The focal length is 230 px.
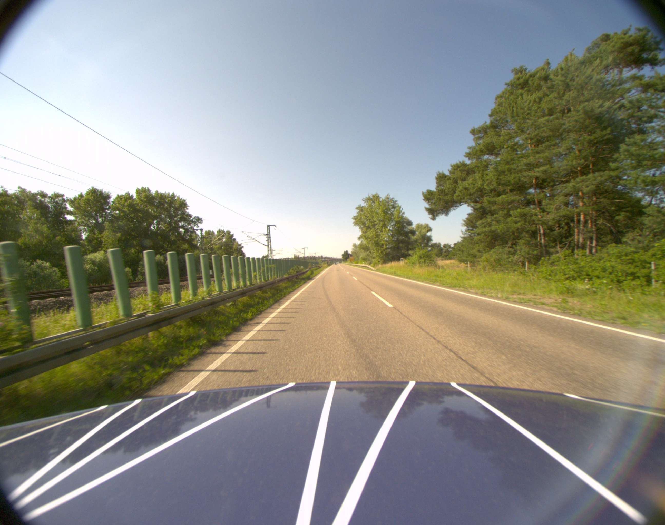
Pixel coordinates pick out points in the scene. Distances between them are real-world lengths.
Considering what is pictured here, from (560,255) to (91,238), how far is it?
79448 mm

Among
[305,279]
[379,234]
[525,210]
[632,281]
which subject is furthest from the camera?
[379,234]

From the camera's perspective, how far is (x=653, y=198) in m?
9.02

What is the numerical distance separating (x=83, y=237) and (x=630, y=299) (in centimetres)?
9606

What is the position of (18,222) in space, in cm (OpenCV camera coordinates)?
(-5607, -755, 4155)

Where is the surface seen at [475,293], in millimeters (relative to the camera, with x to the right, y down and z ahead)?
(6230, 1252, 10267)

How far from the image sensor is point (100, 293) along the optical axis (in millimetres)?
15623

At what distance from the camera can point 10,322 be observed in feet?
8.74

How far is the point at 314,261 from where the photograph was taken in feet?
209

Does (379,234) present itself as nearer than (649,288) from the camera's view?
No

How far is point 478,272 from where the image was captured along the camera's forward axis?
1678cm

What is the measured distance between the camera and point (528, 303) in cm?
828

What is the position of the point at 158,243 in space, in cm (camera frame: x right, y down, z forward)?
(-4377, -533, 5822)

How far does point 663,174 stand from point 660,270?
689 cm

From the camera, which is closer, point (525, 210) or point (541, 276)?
point (541, 276)

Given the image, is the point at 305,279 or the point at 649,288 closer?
the point at 649,288

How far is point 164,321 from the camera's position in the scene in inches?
177

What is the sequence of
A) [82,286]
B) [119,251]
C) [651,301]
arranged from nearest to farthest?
[82,286]
[651,301]
[119,251]

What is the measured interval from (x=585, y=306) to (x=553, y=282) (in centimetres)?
340

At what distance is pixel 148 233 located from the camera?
186 ft

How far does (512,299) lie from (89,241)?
263 ft

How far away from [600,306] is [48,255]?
6171cm

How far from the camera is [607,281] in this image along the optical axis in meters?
8.29
